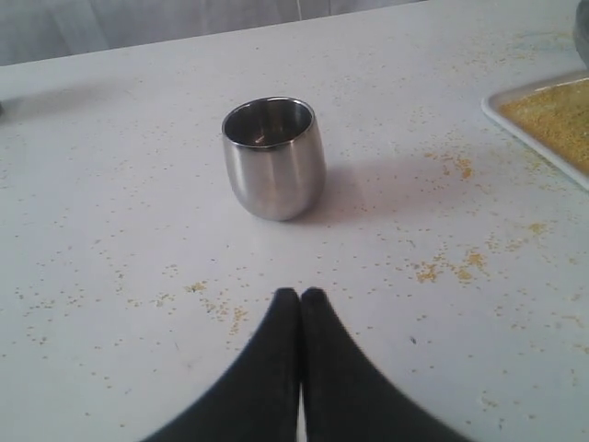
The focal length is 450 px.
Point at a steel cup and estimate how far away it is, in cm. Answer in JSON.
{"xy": [274, 157], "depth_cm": 30.5}
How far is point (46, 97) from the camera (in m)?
0.575
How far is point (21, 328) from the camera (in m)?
0.306
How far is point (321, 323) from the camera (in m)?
0.095
